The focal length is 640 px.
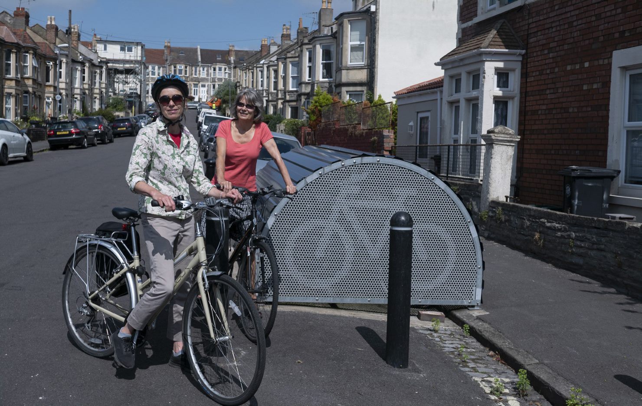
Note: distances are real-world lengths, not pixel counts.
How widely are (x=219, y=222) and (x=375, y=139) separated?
603 inches

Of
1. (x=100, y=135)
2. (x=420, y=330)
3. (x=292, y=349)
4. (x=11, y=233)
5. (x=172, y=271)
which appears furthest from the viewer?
(x=100, y=135)

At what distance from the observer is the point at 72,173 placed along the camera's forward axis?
66.2 feet

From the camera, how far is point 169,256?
14.2 feet

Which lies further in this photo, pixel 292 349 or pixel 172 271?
pixel 292 349

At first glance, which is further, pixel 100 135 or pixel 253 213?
pixel 100 135

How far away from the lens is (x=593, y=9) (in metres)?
10.8

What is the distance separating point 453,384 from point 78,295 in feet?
9.74

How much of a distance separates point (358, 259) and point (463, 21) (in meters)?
11.3

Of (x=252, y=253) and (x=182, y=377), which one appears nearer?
(x=182, y=377)

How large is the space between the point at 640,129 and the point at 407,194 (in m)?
5.09

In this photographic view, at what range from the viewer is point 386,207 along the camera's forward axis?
6.53 m

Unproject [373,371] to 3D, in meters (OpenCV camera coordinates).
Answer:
(0.41, 1.29, 4.95)

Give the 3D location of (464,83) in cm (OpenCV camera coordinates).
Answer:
(338, -280, 1510)

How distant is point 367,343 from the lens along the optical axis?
5613mm

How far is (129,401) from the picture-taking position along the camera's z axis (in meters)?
4.17

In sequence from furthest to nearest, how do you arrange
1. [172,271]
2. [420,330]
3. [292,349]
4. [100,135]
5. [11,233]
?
[100,135]
[11,233]
[420,330]
[292,349]
[172,271]

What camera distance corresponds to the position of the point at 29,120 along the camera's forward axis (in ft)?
154

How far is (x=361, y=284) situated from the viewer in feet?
21.6

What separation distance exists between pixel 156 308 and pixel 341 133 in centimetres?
2050

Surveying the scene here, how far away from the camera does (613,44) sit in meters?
10.2

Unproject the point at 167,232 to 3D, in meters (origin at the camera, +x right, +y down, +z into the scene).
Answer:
(-1.04, 0.20, 4.35)

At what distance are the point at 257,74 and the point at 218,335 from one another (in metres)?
75.6
